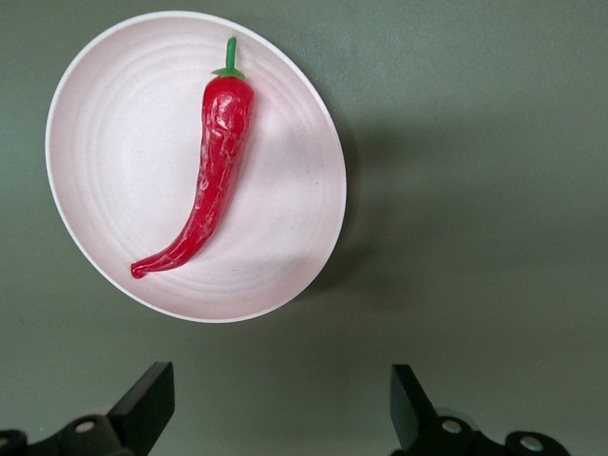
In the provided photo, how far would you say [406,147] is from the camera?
231 mm

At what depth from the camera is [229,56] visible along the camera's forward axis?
20.7 centimetres

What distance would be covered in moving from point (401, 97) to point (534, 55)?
7.5cm

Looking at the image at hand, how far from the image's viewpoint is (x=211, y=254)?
0.866 ft

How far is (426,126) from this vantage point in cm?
22.5

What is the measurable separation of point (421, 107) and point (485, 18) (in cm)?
5.6

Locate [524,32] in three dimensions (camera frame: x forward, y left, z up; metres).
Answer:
(0.202, -0.121, 0.111)

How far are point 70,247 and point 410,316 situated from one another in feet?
0.873

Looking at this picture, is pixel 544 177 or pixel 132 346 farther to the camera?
pixel 132 346

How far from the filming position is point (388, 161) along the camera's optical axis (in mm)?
235

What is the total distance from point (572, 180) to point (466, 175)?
6.3cm

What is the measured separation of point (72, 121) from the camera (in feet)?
0.754

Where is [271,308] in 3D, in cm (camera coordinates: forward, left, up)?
(25.3, 2.5, -5.2)

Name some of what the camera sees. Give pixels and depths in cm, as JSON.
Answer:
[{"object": "red chili", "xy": [204, 180], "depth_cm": 22.9}]

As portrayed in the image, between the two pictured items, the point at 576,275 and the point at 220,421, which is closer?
the point at 576,275

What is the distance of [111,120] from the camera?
23.7 cm

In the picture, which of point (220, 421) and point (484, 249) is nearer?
point (484, 249)

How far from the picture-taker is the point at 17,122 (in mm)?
257
